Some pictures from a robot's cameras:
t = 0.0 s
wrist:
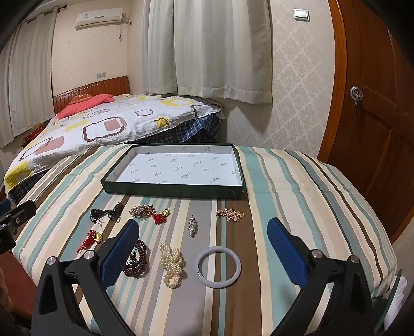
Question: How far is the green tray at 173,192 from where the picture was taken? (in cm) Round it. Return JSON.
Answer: {"value_cm": 32}

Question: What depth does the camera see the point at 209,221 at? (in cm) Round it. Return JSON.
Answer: {"value_cm": 28}

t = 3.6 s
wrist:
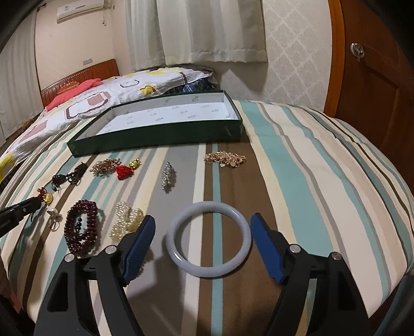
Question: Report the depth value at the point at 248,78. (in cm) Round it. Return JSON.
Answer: {"value_cm": 75}

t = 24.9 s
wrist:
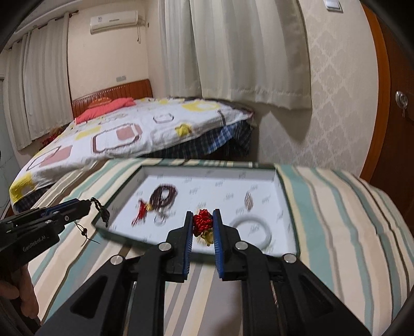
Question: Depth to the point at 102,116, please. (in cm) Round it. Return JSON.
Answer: {"value_cm": 144}

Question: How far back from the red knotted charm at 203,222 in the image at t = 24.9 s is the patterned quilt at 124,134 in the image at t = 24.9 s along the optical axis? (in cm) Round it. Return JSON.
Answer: {"value_cm": 58}

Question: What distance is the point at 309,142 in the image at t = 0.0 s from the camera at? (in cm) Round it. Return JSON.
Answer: {"value_cm": 70}

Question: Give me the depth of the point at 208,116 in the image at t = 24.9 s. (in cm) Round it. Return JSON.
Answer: {"value_cm": 81}

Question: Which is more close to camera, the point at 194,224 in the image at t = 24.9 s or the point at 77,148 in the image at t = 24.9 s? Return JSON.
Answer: {"value": "point at 194,224 in the image at t = 24.9 s"}

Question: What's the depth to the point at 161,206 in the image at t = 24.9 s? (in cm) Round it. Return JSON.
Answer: {"value_cm": 30}

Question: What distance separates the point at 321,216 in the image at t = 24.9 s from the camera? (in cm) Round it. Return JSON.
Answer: {"value_cm": 23}

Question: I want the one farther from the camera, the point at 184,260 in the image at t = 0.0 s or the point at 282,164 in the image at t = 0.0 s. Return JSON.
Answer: {"value": "point at 282,164 in the image at t = 0.0 s"}

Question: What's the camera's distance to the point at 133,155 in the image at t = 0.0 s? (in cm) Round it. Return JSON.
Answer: {"value_cm": 49}

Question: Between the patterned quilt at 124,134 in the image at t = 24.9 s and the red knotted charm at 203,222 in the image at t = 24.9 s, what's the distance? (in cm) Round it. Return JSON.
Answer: {"value_cm": 74}

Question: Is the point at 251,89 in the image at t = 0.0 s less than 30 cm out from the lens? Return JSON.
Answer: {"value": false}

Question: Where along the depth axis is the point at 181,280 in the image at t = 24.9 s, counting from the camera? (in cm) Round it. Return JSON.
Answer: {"value_cm": 6}

